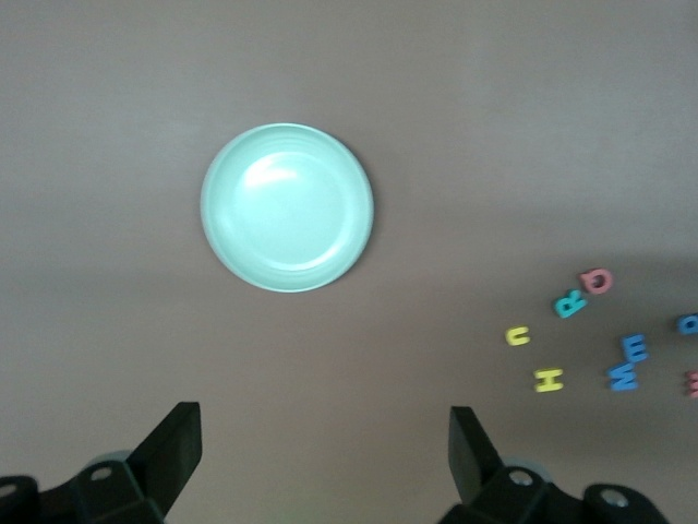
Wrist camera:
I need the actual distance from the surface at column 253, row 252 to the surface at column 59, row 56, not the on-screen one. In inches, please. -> ~12.5 inches
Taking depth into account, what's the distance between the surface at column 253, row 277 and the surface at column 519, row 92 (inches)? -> ~15.2 inches
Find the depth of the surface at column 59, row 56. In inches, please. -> ~19.3 inches
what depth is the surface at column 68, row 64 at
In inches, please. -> ~19.4 inches
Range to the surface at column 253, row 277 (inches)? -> ~20.5 inches
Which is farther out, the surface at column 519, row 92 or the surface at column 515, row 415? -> The surface at column 515, row 415
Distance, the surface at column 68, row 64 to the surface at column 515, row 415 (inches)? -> ~28.3 inches
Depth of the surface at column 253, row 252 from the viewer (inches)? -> ~20.9 inches
